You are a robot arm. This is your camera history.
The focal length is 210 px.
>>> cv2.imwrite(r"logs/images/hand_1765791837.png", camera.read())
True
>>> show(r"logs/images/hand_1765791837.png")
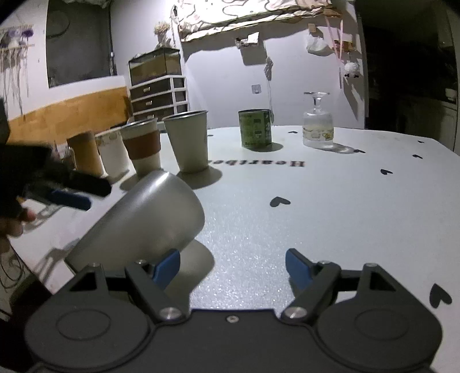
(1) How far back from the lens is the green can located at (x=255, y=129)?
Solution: approx. 441 mm
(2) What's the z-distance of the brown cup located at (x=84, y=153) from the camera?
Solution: approx. 389 mm
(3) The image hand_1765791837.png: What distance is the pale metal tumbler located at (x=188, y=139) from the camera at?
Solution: approx. 338 mm
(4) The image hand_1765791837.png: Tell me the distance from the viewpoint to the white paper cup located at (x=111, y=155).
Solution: approx. 392 mm
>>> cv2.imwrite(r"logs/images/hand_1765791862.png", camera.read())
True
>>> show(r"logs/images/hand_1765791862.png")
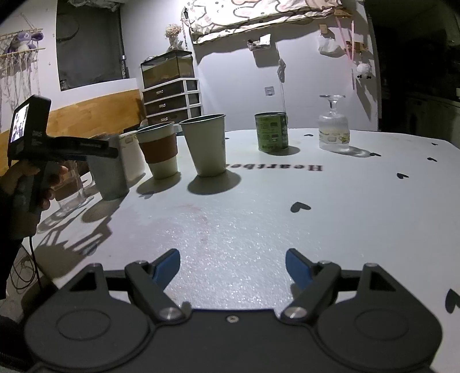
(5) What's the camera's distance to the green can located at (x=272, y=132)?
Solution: approx. 438 mm
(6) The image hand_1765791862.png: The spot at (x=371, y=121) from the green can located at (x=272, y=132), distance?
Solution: approx. 961 mm
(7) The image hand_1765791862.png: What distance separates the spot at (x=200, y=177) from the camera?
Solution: approx. 385 mm
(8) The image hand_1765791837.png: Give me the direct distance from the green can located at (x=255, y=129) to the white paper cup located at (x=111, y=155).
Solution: approx. 314 mm
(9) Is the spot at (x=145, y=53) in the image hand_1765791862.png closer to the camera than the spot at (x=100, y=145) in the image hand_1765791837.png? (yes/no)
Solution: no
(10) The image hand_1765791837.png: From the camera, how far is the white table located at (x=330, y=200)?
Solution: approx. 241 mm
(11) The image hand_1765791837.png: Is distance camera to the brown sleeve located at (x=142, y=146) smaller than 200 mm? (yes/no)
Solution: no
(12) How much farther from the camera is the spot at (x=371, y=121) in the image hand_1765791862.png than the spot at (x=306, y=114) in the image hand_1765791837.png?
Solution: 579 mm
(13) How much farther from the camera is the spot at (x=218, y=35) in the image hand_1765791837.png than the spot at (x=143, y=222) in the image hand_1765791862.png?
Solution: 756 mm
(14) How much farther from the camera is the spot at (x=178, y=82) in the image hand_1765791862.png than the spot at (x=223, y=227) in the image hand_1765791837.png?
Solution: 877 mm
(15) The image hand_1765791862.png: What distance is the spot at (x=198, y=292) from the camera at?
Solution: approx. 159 mm
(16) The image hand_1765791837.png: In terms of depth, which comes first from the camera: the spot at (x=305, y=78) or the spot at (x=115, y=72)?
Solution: the spot at (x=305, y=78)
